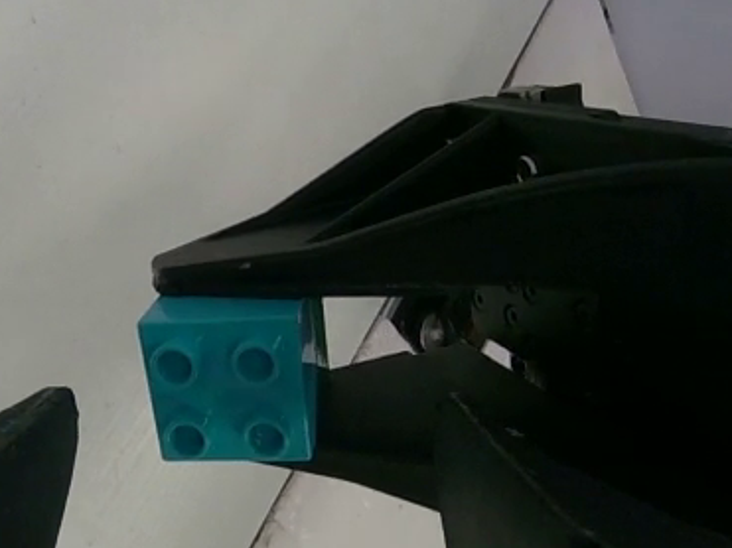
Need depth of the spot at pixel [462, 40] from the camera.
[A] 29 centimetres [B] 117 centimetres [C] 233 centimetres [D] 59 centimetres
D
Estimate how far from the lens the spot at pixel [421, 255] is.
[A] 14 centimetres [B] 23 centimetres
A
Depth-wise, which is further back, the spot at pixel [306, 355] or the spot at pixel [60, 117]?
[A] the spot at pixel [306, 355] [B] the spot at pixel [60, 117]
B
how far away is the spot at pixel [409, 381] from the camera in this shot
[A] 19 centimetres [B] 38 centimetres
A
Compute the depth of the spot at pixel [20, 302] in camera coordinates.
[A] 33 centimetres [B] 72 centimetres [C] 15 centimetres [D] 156 centimetres
A
Is distance camera to the spot at pixel [219, 422] smaller than 7 centimetres?
[A] Yes [B] No
B
